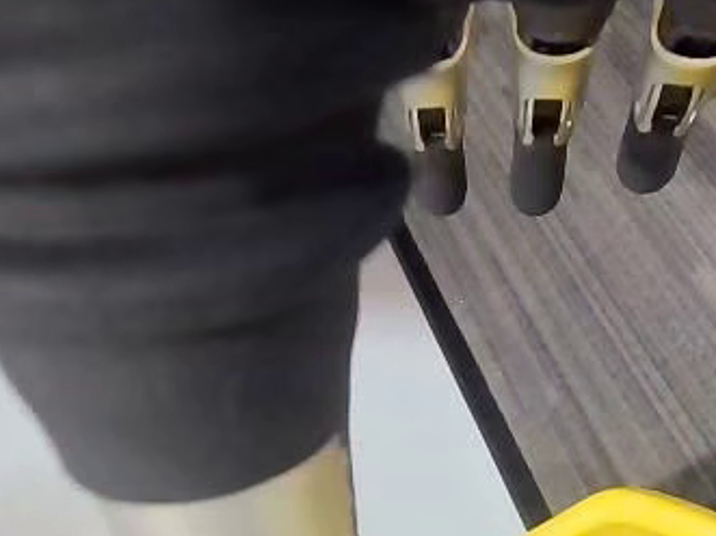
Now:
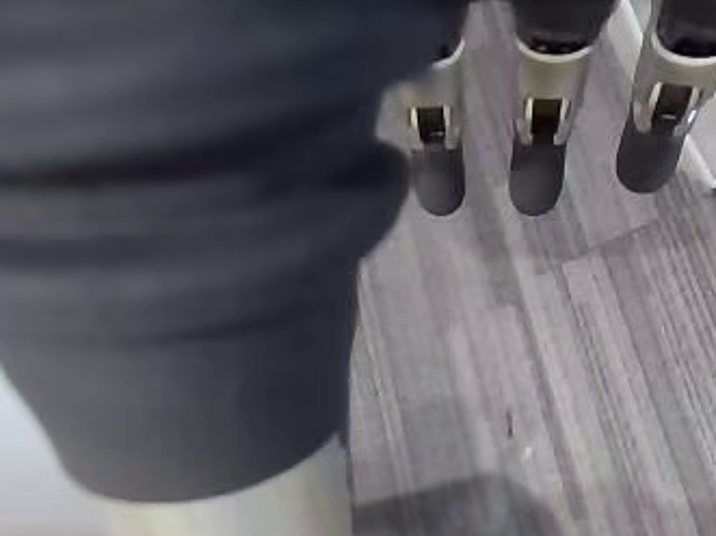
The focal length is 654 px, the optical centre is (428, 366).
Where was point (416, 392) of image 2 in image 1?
[674, 346]
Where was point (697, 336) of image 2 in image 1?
out of view
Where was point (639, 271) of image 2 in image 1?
out of view
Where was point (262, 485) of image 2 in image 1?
on the gripper
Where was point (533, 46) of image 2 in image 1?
on the gripper
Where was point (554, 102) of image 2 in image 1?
on the gripper
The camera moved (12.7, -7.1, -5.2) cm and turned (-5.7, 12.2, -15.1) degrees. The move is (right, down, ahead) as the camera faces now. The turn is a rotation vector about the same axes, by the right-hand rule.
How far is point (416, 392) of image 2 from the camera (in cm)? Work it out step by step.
Match in image 1: (674, 346)
Lens distortion: small
Corrected for the turn = (674, 346) rotated by (5.7, -12.2, 15.1) degrees = (532, 328)
Shift in x = 532 - 416 = 116 px
Pixels from centre = 532 - 428 = 104 px
Depth = (focal length · move right - pixels from centre · move ahead) / shift = (654 · 12.7 - 104 · (-5.2)) / 116 = (8305.8 - (-540.8)) / 116 = 8846.6 / 116 = 76.3 cm
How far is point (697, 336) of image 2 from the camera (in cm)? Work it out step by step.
Match in image 1: out of view, so can't triangulate
Depth by eye ≈ 61.8 cm
